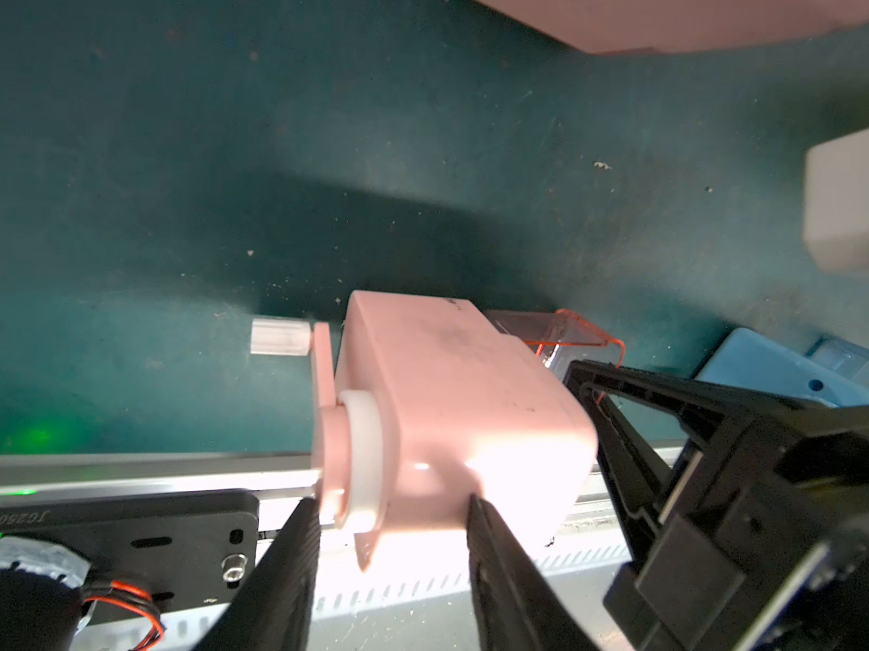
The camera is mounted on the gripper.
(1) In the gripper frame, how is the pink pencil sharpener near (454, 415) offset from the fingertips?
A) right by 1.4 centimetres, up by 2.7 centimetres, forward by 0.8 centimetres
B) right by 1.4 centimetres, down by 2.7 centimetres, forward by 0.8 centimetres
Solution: A
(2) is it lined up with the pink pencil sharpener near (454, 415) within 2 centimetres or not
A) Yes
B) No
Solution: B
